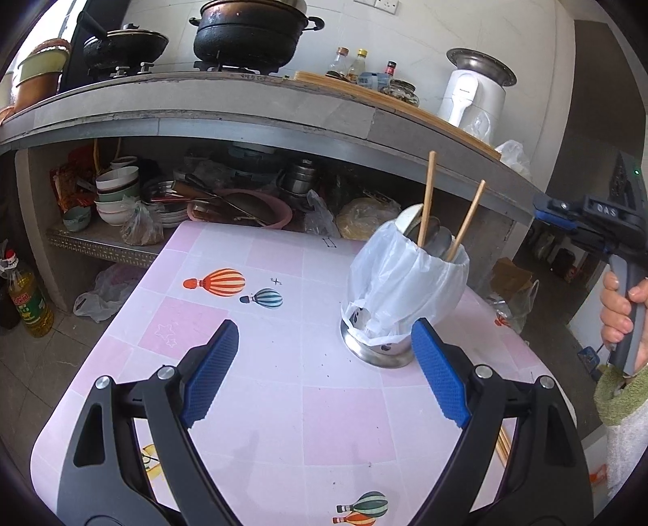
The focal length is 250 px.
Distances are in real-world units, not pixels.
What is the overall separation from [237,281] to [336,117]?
29.2cm

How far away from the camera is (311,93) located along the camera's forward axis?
0.313 meters

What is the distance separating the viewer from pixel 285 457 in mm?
172

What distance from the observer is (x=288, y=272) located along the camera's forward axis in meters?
0.414

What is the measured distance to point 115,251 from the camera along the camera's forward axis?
0.494 metres

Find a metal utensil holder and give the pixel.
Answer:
(379, 348)

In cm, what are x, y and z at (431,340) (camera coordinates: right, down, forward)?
(4.4, 3.5, 9.3)

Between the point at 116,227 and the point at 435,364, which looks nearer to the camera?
the point at 435,364

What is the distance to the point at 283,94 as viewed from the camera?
12.14 inches

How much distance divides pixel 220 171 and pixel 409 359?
28.76 inches

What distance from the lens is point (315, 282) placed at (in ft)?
1.351

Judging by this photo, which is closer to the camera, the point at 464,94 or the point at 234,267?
the point at 234,267

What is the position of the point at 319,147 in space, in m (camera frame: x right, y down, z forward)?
(-0.010, -0.189, 0.401)

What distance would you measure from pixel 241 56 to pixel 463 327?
0.733 metres

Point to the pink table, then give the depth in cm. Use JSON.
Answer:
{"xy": [284, 405], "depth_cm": 22.3}

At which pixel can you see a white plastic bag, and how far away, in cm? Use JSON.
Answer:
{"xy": [405, 283], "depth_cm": 22.7}

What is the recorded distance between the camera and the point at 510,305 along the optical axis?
3.643ft

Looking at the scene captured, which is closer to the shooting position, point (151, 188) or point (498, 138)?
point (151, 188)

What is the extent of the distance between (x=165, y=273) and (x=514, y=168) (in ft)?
2.857

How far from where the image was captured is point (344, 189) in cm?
79.2
